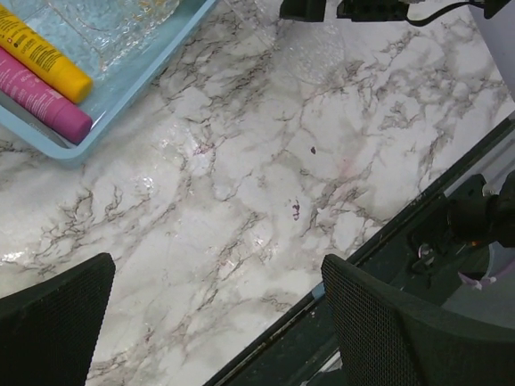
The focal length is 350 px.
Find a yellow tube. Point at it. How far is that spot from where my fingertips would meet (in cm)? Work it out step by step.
Where the fingertips would meet: pixel (217, 262), depth ~ 14.9 cm
Yellow tube: pixel (23, 46), depth ~ 29.9 cm
Forward = object depth - fingertip depth = 29.9 - 14.9 = 15.0 cm
Right of the fingertips ~ -17.5 cm
Down from the fingertips ~ -16.7 cm
Total distance = sqrt(forward**2 + right**2 + down**2) = sqrt(15.0**2 + (-17.5)**2 + (-16.7)**2) = 28.5 cm
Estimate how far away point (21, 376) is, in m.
0.086
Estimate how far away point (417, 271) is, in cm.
48.5
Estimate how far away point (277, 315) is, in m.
0.398
